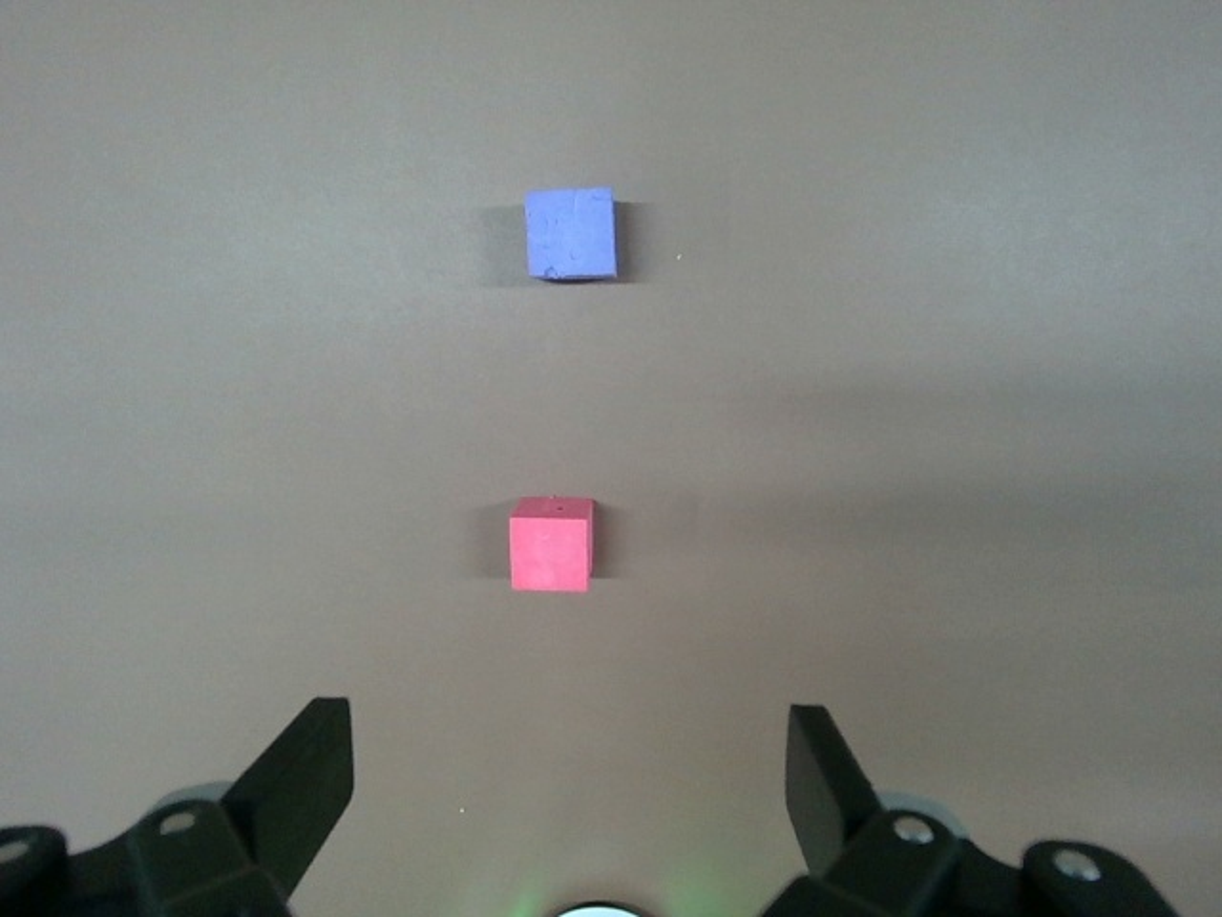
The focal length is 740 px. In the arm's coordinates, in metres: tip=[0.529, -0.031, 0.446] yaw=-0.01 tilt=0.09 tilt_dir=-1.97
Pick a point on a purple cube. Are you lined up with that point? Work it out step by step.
Purple cube: at (569, 234)
Spot straight below the gripper: (622, 450)
Gap right in the picture ≈ -0.033 m
Gap up in the picture ≈ 0.163 m
Picture right, in the arm's axes = (cos(yaw), sin(yaw)) = (cos(-0.01), sin(-0.01)) = (1.000, -0.010)
Picture up, in the arm's axes = (-sin(yaw), cos(yaw)) = (0.010, 1.000)
Move = gap right × picture right + gap up × picture up = -0.033 × (1.000, -0.010) + 0.163 × (0.010, 1.000) = (-0.031, 0.163) m
New position = tip + move = (0.529, -0.031) + (-0.031, 0.163) = (0.498, 0.132) m
Length of the move = √((-0.031)² + 0.163²) = 0.166 m
Lined up (within 0.02 m)? 0.166 ≥ 0.02, so no
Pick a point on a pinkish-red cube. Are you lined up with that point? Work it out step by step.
Pinkish-red cube: at (550, 545)
Spot straight below the gripper: (622, 450)
Gap right in the picture ≈ -0.055 m
Gap up in the picture ≈ -0.065 m
Picture right, in the arm's axes = (cos(yaw), sin(yaw)) = (cos(-0.01), sin(-0.01)) = (1.000, -0.010)
Picture up, in the arm's axes = (-sin(yaw), cos(yaw)) = (0.010, 1.000)
Move = gap right × picture right + gap up × picture up = -0.055 × (1.000, -0.010) + (-0.065) × (0.010, 1.000) = (-0.056, -0.064) m
New position = tip + move = (0.529, -0.031) + (-0.056, -0.064) = (0.473, -0.095) m
Length of the move = √((-0.056)² + (-0.064)²) = 0.085 m
Lined up (within 0.02 m)? 0.085 ≥ 0.02, so no
